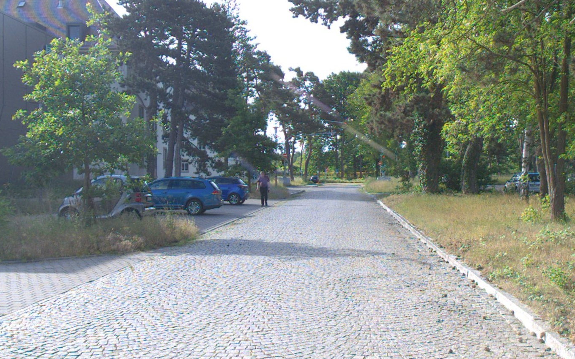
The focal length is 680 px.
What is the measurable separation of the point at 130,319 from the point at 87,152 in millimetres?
10668

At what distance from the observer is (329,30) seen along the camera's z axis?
3455 centimetres

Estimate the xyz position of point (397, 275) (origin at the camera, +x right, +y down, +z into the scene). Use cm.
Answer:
(171, 143, 1054)

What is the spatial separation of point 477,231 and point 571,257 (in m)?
4.01

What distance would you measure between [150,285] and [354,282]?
2896mm

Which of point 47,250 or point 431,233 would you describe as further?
point 431,233

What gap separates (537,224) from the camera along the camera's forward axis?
14690 millimetres

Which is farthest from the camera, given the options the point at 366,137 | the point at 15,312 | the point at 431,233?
the point at 366,137

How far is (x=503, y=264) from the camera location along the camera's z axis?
34.0 ft

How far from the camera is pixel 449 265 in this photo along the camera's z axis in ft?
39.3

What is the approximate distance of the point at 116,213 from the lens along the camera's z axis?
61.0 feet

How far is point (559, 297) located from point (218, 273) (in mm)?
5340

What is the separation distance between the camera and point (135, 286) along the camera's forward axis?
9.83m

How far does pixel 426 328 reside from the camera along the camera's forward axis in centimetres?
681

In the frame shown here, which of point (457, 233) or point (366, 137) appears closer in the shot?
point (457, 233)

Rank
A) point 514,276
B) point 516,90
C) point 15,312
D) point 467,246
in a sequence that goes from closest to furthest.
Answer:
point 15,312, point 514,276, point 467,246, point 516,90

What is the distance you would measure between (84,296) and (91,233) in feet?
20.5

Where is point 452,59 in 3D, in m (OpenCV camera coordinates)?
(3.69, -2.55, 15.02)

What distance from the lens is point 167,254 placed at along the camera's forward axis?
14.0m

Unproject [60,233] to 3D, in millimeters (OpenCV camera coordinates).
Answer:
(-4799, 1096, 14851)

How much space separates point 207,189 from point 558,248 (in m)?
19.1

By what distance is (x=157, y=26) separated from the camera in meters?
54.0

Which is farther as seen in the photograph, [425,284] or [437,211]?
[437,211]
